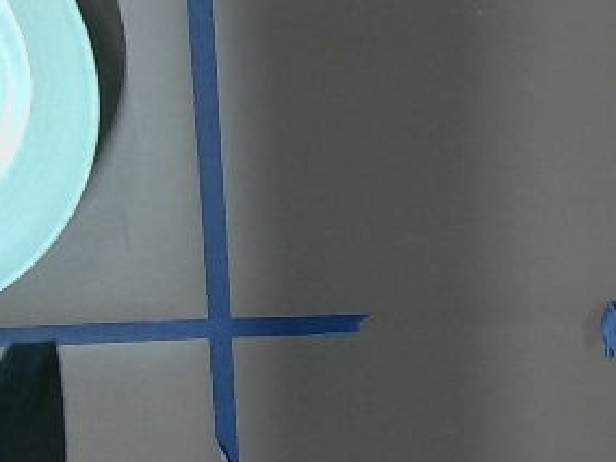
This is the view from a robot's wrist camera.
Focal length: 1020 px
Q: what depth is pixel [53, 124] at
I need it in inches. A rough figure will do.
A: The depth is 15 inches.
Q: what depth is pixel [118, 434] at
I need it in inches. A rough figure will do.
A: The depth is 18 inches.
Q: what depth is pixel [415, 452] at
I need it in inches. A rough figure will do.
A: The depth is 19 inches.
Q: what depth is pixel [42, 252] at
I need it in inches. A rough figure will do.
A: The depth is 16 inches.
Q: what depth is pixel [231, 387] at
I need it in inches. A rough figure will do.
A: The depth is 18 inches.
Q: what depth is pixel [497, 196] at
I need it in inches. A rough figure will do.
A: The depth is 17 inches.
